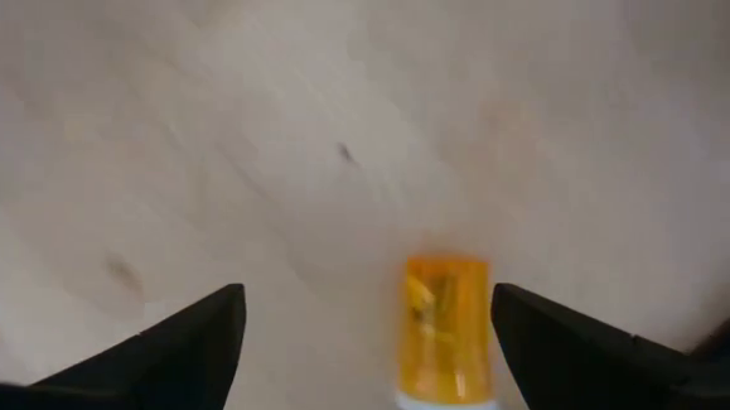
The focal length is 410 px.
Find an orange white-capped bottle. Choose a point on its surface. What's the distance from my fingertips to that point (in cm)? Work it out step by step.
Where the fingertips would meet: pixel (368, 298), depth ≈ 10.9 cm
Orange white-capped bottle: pixel (445, 395), depth ≈ 20.7 cm
Forward = object depth - fingertip depth = 20.7 - 10.9 = 9.8 cm
Right of the fingertips ≈ 4.9 cm
Down from the fingertips ≈ 6.6 cm
Distance = sqrt(forward^2 + right^2 + down^2) = sqrt(9.8^2 + 4.9^2 + 6.6^2) = 12.8 cm
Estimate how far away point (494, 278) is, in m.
0.203
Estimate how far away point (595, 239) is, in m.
0.200
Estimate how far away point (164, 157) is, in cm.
20.8
